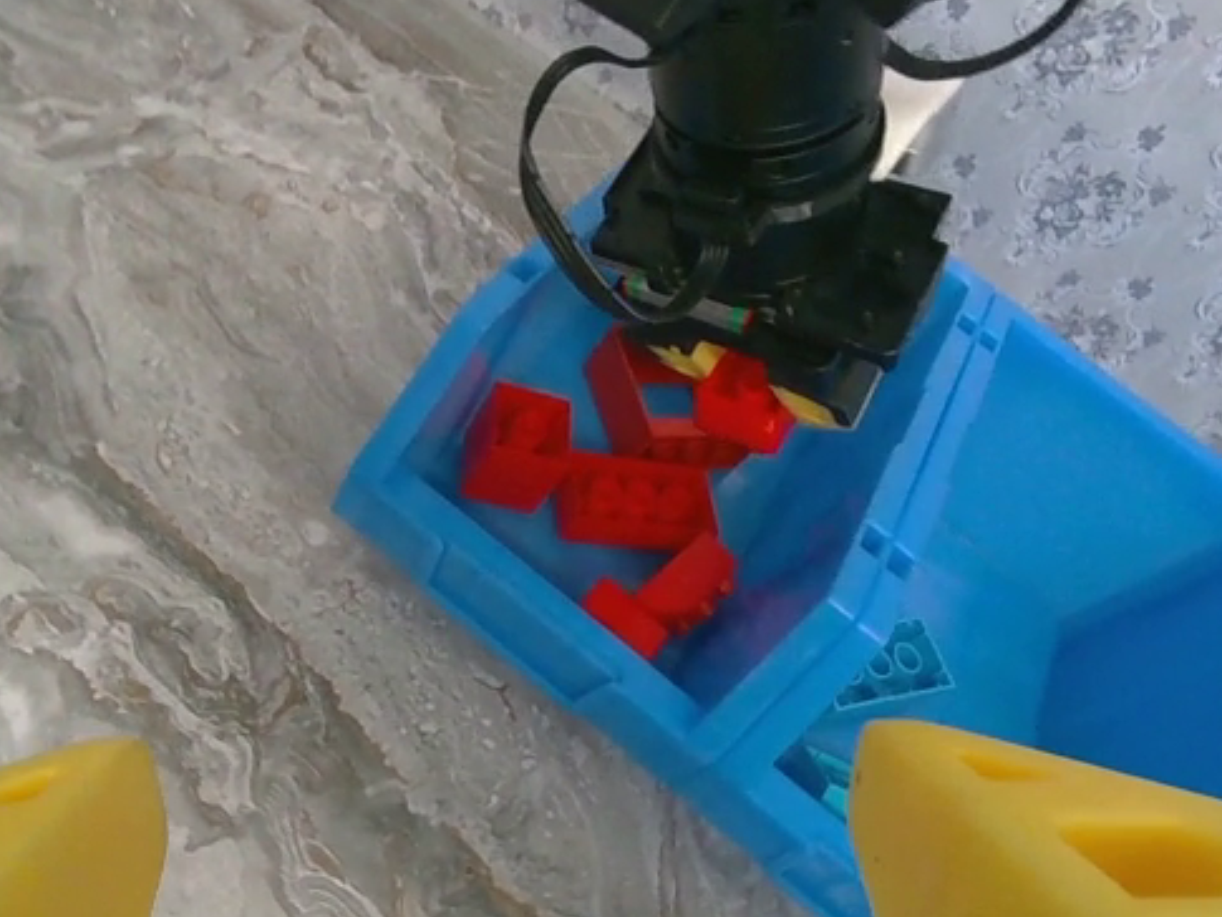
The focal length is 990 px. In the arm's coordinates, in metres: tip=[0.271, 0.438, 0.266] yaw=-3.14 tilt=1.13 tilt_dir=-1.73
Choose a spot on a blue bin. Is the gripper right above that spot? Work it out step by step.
Blue bin: at (812, 515)
Where the gripper would land: below the image
Gap right in the image ≈ 0.184 m
Gap up in the image ≈ 0.168 m
Image right, in the arm's axes = (cos(yaw), sin(yaw)) = (cos(-3.14), sin(-3.14)) = (-1.000, -0.002)
Image up, in the arm's axes = (-sin(yaw), cos(yaw)) = (0.002, -1.000)
Move = gap right × image right + gap up × image up = 0.184 × (-1.000, -0.002) + 0.168 × (0.002, -1.000) = (-0.184, -0.168) m
Target = tip + move = (0.271, 0.438) + (-0.184, -0.168) = (0.087, 0.270) m
Length of the move = √((-0.184)² + (-0.168)²) = 0.249 m
Lined up (within 0.02 m)? 0.249 ≥ 0.02, so no
